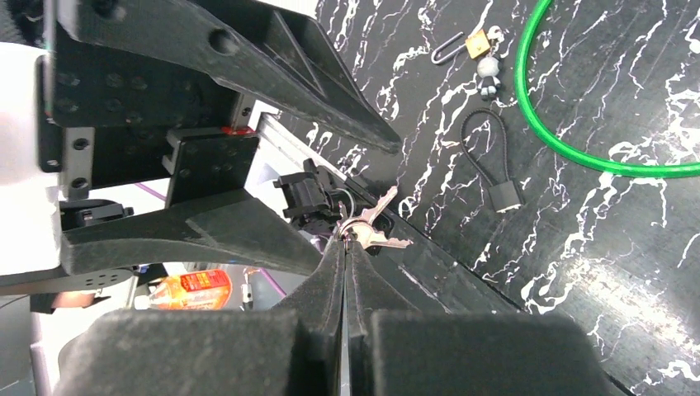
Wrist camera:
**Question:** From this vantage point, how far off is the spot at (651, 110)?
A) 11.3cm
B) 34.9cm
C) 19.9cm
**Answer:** B

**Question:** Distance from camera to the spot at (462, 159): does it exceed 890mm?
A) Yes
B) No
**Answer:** B

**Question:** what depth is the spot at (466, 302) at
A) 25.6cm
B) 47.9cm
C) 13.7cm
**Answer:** B

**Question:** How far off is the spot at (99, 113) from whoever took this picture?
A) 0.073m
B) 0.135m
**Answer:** B

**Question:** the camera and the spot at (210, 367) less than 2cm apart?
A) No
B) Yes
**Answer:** A

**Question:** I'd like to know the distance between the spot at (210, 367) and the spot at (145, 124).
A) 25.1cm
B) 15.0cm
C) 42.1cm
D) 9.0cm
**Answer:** B

